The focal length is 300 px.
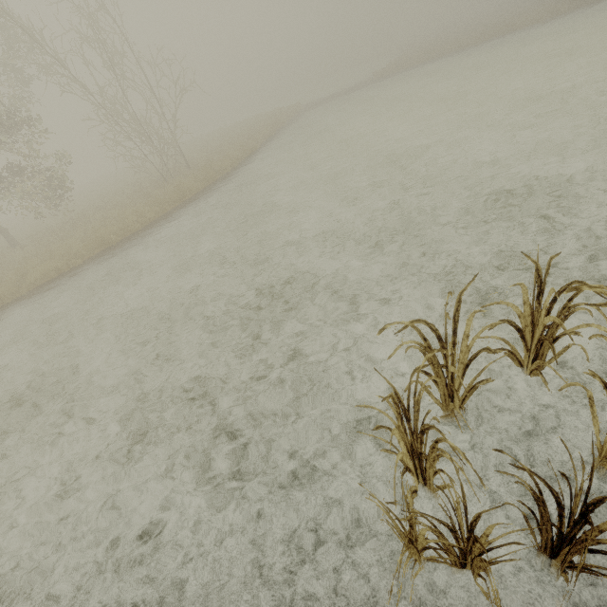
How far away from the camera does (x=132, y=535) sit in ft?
11.0

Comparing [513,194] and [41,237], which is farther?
[41,237]

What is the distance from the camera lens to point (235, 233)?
956 cm

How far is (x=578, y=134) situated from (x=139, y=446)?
1133 cm

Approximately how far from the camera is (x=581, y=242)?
180 inches

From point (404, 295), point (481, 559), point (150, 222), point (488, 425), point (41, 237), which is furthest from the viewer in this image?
point (41, 237)

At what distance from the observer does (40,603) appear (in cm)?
313

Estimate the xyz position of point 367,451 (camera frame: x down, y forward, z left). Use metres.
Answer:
(1.58, 3.23, -0.68)

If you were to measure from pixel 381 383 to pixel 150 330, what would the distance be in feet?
17.1

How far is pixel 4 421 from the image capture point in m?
5.84

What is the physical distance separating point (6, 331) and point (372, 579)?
1203 cm

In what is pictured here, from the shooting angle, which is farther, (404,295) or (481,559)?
(404,295)

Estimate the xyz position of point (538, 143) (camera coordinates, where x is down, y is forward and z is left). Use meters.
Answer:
(-4.05, 7.70, -5.95)

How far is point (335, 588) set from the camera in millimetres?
2490

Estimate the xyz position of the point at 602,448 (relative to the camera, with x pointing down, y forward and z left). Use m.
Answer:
(1.11, 2.32, -2.29)

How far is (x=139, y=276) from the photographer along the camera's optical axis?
935 cm

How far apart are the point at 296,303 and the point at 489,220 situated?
4.00 metres

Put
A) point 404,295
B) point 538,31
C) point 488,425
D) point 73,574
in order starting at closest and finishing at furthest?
point 488,425, point 73,574, point 404,295, point 538,31

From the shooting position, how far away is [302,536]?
9.32 feet

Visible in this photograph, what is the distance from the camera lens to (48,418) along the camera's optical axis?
215 inches

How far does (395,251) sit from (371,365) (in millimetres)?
2804

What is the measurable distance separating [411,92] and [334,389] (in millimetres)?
21928

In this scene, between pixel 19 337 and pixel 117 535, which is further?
pixel 19 337
